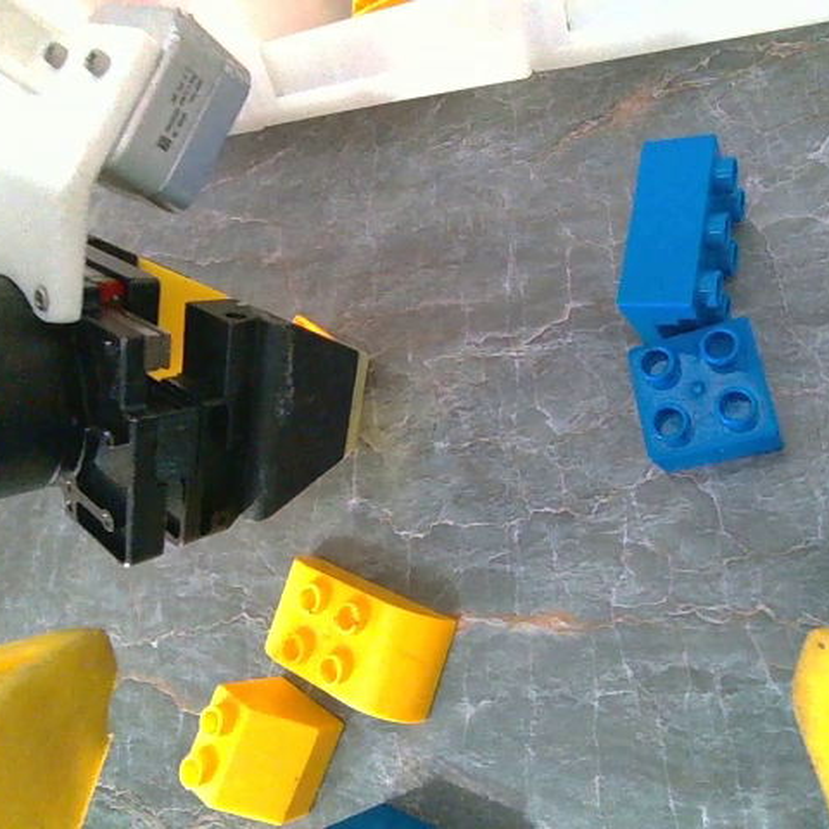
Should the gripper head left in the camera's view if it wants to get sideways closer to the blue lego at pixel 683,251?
no
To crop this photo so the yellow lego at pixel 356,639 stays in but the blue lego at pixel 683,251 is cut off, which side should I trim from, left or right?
right
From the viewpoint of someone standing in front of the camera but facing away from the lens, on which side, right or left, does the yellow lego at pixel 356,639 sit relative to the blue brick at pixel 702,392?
left
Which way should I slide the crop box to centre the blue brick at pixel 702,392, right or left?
right
